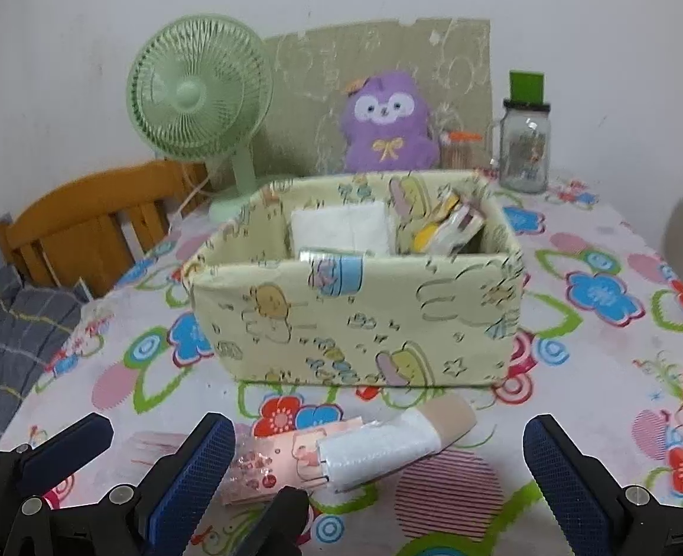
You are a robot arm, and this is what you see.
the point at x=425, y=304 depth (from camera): 0.186 meters
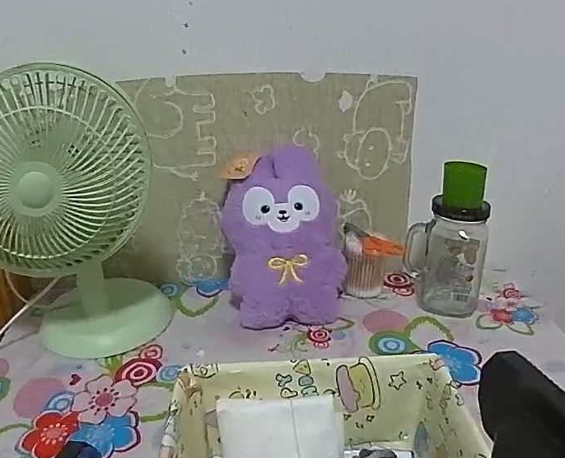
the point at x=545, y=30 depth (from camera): 0.633 meters
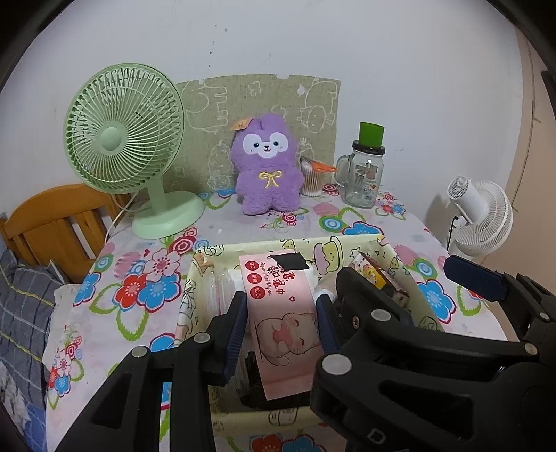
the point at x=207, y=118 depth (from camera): 0.412 meters
